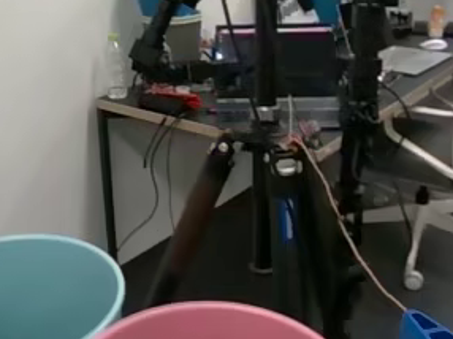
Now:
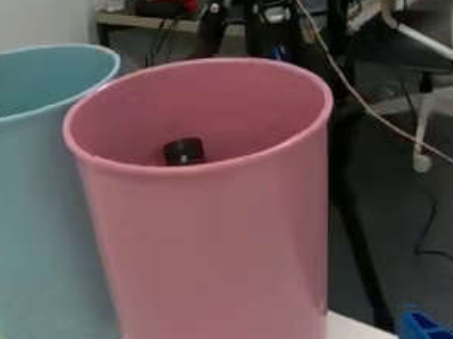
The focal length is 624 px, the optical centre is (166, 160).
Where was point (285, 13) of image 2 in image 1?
[297, 166]
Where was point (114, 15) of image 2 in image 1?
[116, 103]
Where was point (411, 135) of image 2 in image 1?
[404, 246]
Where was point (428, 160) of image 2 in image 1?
[420, 277]
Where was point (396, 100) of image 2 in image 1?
[391, 208]
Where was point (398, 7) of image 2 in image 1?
[399, 114]
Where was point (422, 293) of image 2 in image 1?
out of view
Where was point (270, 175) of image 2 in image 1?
out of view
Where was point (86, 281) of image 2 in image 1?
out of view
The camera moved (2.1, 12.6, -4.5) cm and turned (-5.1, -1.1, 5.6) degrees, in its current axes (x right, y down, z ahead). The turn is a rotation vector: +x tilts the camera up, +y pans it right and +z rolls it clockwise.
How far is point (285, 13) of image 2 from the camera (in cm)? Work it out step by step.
Match in image 1: (297, 166)
Lens distortion: small
Without the rotation = (297, 166) rotated by (5.1, 1.1, -5.6) degrees = (307, 97)
Shift in y = 97 - 13 = 84 px
Pixels from centre = 97 - 160 = -63 px
Depth = (focal length × move down - pixels from centre × move ahead) / shift = (624 × 12.6 - (-63) × (-4.5)) / 84 = (7862.4 - 283.5) / 84 = 7578.9 / 84 = 90.2 cm
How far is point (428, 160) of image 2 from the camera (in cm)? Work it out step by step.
Match in image 1: (420, 277)
Lens distortion: small
Without the rotation = (420, 277) rotated by (5.1, 1.1, -5.6) degrees = (439, 195)
Shift in y = 195 - 160 = 35 px
Pixels from centre = 195 - 160 = 35 px
Depth = (focal length × move down - pixels from centre × move ahead) / shift = (624 × 12.6 - 35 × (-4.5)) / 35 = (7862.4 - (-157.5)) / 35 = 8019.9 / 35 = 229.1 cm
